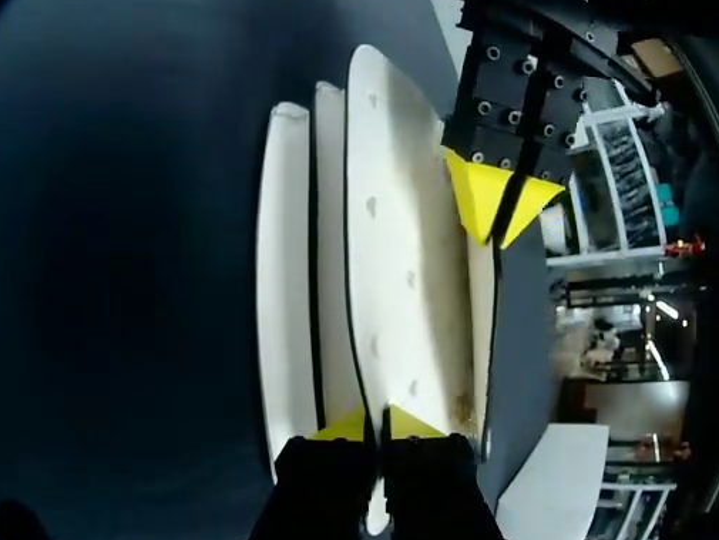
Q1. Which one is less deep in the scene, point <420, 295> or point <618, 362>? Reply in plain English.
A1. Point <420, 295>, by the look of it.

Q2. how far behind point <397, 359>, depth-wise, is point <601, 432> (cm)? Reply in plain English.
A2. Point <601, 432> is farther by 27.1 cm.

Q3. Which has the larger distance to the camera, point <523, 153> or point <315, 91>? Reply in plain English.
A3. Point <315, 91> sits farther back.

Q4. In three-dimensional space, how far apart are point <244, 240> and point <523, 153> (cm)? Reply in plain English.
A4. Close to 12.9 cm.

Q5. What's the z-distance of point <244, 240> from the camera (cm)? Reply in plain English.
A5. The camera is 13.2 cm from point <244, 240>.

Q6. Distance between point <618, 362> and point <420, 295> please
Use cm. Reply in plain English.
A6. approx 360.3 cm

